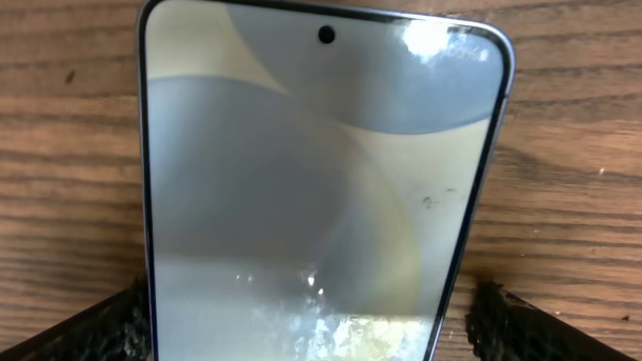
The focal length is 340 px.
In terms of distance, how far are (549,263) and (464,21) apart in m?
0.067

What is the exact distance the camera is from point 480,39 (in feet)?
0.231

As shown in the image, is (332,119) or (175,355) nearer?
(332,119)

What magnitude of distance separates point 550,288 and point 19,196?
14.4 cm

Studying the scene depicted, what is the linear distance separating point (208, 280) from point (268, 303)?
0.055ft

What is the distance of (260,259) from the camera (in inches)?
3.39

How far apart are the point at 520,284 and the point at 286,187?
7.0 cm

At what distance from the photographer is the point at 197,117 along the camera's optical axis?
0.075 m

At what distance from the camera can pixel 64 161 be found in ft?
0.276

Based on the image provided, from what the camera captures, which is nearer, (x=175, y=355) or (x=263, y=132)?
(x=263, y=132)

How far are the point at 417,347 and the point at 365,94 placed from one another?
7.2 centimetres

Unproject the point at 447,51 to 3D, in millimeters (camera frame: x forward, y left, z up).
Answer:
(71, -26, 27)

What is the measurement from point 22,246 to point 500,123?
128 mm

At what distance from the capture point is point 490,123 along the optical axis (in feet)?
0.250

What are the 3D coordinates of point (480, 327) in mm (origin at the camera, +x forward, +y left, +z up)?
(96, -45, -42)

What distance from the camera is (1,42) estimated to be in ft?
0.249

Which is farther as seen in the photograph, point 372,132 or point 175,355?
point 175,355

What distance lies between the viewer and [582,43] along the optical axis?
2.93 inches

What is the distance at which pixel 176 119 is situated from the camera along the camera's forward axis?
0.246 ft

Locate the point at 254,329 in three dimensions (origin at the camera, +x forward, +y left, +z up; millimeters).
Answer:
(93, 18, -41)

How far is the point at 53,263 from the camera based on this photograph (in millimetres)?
94
